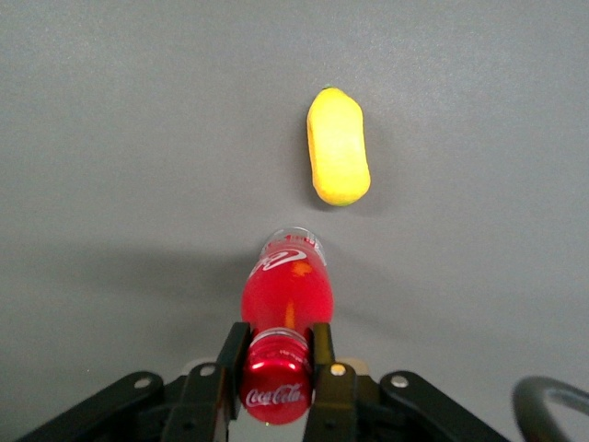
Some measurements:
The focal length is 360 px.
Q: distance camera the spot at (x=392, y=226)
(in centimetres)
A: Approx. 30.1 centimetres
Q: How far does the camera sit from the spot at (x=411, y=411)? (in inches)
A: Approx. 3.6 inches
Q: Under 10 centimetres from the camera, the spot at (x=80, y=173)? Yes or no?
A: No
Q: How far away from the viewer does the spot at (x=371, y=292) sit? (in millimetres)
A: Approx. 310 millimetres
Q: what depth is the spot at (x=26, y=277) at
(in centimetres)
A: Approx. 30.3 centimetres
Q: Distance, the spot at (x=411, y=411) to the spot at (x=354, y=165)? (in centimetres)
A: Approx. 17.7 centimetres
